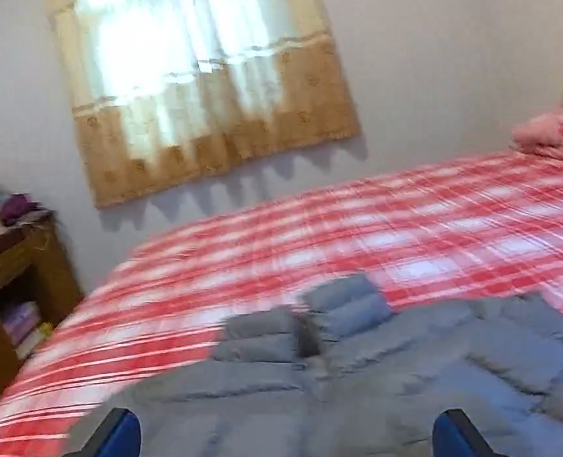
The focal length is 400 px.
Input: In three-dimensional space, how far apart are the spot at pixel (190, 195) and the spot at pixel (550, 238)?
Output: About 189.2 cm.
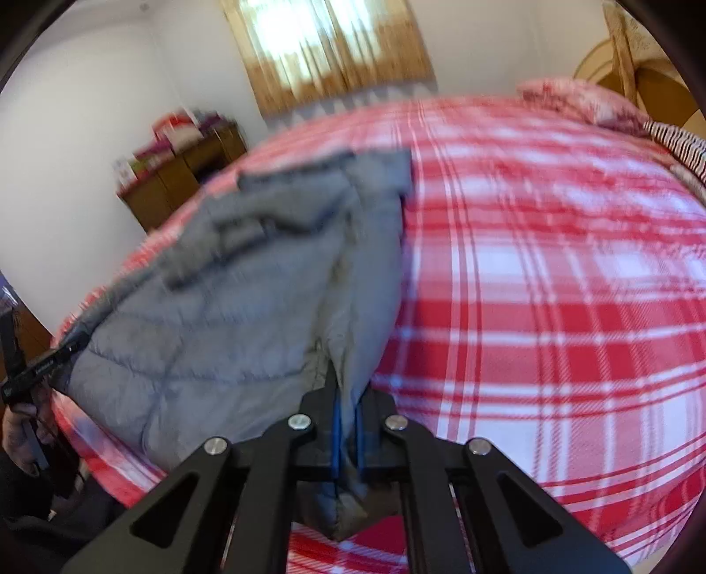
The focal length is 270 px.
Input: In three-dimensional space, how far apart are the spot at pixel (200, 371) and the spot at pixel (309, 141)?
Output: About 84.4 cm.
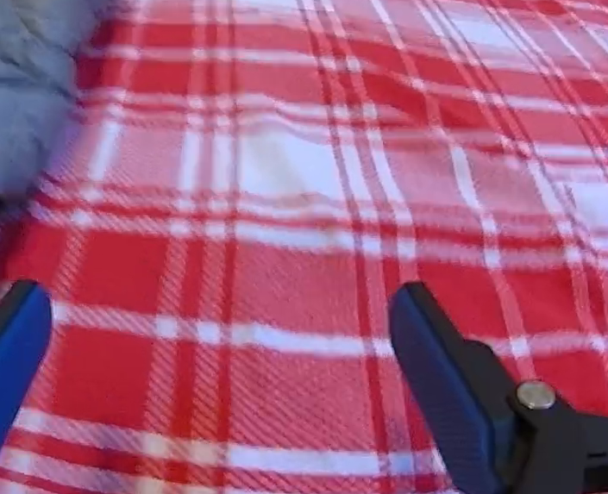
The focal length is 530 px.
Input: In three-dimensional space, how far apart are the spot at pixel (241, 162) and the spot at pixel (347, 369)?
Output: About 9.5 cm.
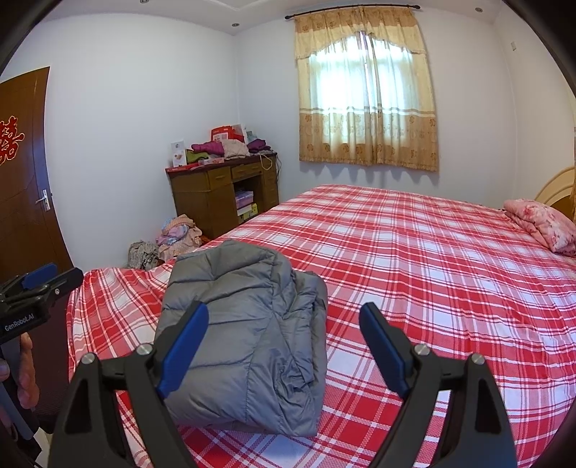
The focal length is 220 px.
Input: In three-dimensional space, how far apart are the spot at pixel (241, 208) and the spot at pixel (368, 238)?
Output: About 169.8 cm.
